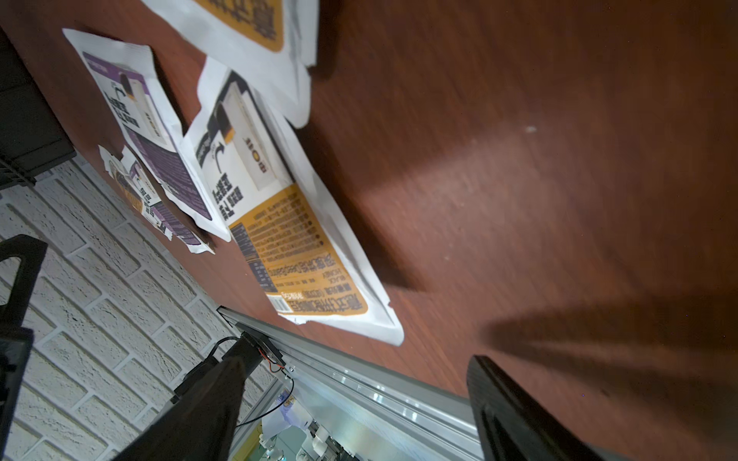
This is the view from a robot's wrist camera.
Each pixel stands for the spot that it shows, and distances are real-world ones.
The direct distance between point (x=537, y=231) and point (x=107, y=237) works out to 90 centimeters.
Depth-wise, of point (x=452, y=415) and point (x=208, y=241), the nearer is point (x=452, y=415).
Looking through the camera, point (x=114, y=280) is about 65 centimeters away.
